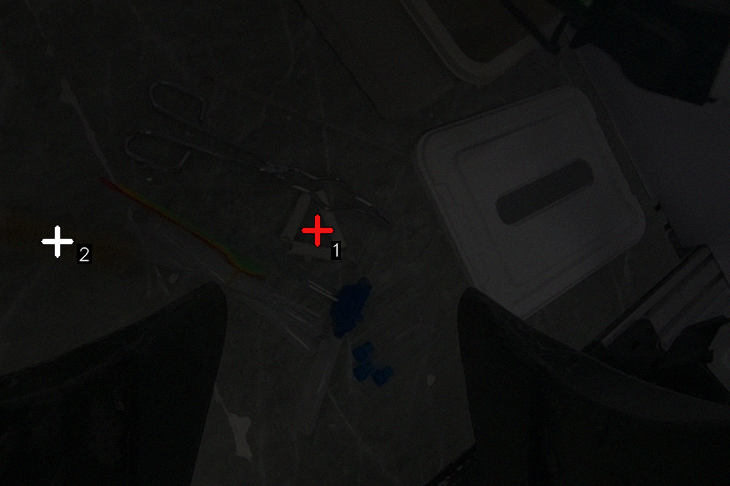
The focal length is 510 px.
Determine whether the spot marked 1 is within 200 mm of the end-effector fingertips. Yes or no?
no
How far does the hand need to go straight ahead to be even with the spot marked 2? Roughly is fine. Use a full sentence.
The spot marked 2 lies ahead of the gripper tips, along the gripper axis, by 133 mm.
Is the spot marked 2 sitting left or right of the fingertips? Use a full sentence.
The spot marked 2 is positioned to the gripper's left.
